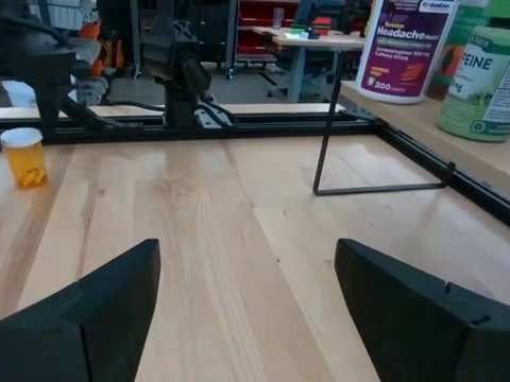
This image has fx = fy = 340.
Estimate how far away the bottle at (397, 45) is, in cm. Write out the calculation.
True span: about 6.1 cm
Edge pixels: (365, 38), (438, 55)
Apparent span = sqrt((438 - 365)^2 + (55 - 38)^2) = 75 px
Depth = focal length * true span / apparent span = 340 * 6.1 / 75 = 27.7 cm
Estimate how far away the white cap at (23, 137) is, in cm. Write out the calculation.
True span: about 4.6 cm
Edge pixels: (0, 137), (41, 137)
Apparent span = 41 - 0 = 41 px
Depth = focal length * true span / apparent span = 340 * 4.6 / 41 = 38.1 cm
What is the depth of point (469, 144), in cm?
24.1
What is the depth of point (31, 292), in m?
0.294
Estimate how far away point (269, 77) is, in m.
3.796
